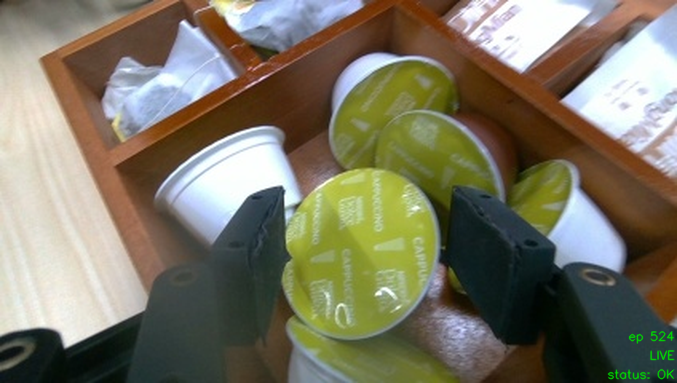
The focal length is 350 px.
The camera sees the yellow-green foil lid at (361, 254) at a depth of 10.4 centimetres.
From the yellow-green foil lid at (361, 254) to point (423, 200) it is 2.5 centimetres.
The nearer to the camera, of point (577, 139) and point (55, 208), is point (577, 139).
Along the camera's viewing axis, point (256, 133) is 11.9 centimetres out.
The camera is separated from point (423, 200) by 10.4 centimetres.
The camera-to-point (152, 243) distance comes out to 9.8 centimetres.
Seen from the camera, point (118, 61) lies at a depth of 15.0 centimetres.
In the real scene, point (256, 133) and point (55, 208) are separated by 12.0 centimetres, point to point.
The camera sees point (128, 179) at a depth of 11.4 centimetres.
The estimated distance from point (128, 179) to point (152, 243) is 3.0 centimetres.
